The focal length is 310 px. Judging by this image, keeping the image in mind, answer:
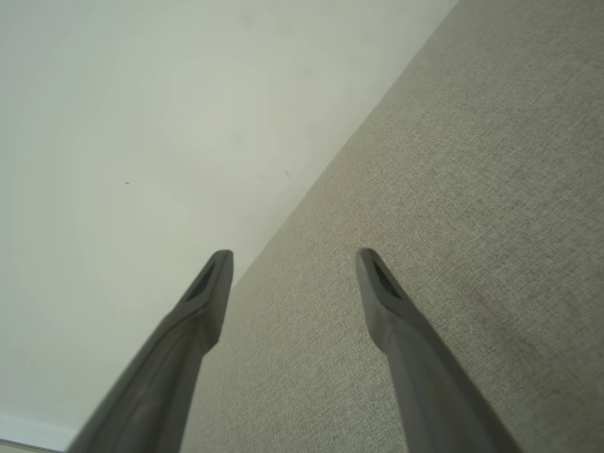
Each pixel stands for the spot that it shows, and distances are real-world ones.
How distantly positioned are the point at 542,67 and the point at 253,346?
32.8cm

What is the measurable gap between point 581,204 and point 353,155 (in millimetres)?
240

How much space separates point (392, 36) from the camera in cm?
47.6

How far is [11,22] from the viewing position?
1.396 ft

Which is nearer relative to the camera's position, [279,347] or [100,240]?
[279,347]

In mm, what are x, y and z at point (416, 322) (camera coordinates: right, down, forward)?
(29, 24, 76)

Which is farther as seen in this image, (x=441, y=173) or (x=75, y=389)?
(x=75, y=389)

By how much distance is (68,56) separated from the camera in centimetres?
45.6

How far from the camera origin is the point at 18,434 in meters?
0.92

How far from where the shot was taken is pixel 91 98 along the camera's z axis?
487 mm

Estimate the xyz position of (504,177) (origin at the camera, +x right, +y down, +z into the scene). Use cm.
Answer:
(11.4, -2.8, 17.0)

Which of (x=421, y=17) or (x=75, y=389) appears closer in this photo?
(x=421, y=17)

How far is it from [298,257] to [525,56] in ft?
0.82

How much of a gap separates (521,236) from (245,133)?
0.47 metres

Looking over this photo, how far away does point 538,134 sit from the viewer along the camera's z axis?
0.536 feet

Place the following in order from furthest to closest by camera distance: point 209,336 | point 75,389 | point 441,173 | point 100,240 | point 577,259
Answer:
point 75,389
point 100,240
point 441,173
point 577,259
point 209,336

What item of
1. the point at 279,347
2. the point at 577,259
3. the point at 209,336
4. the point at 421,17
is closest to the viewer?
the point at 209,336

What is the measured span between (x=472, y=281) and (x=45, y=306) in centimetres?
86.8

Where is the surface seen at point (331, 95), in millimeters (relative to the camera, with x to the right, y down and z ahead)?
(50, -220, 515)

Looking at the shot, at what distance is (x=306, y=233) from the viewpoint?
1.138 ft

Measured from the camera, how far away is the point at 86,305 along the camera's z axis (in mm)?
697

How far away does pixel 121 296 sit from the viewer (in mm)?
691

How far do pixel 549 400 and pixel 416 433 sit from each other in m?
0.09
